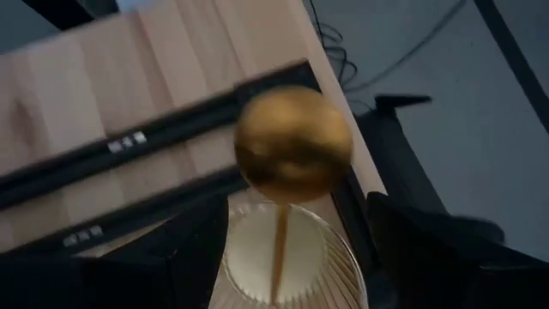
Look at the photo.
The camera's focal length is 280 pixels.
Prompt: In terms of distance from the camera, does the point at (216, 22) exceed the point at (371, 272)?
[A] No
[B] Yes
Response: B

Prompt: Quick check: how far is the point at (371, 272) from the point at (285, 143)?
[A] 5 cm
[B] 11 cm
[C] 15 cm
[D] 7 cm
Response: C

Prompt: What's the camera depth reading for the point at (285, 143)?
[A] 16 cm
[B] 9 cm
[C] 31 cm
[D] 5 cm
Response: B

Prompt: The point at (117, 227) — depth?
[A] 13 cm
[B] 20 cm
[C] 8 cm
[D] 5 cm
Response: B

Prompt: From the camera, how far is the point at (70, 74)?
[A] 23 cm
[B] 13 cm
Response: A

Prompt: I'd like to know the distance between the point at (117, 227) and the point at (39, 211).
[A] 3 cm
[B] 1 cm
[C] 6 cm
[D] 13 cm
Response: C

Prompt: Tell me the distance from the camera to the point at (230, 155).
[A] 21 cm
[B] 10 cm
[C] 46 cm
[D] 5 cm
Response: A

Prompt: I want to know how far the point at (39, 211) is from the camera.
[A] 12 cm
[B] 21 cm
[C] 7 cm
[D] 36 cm
Response: B

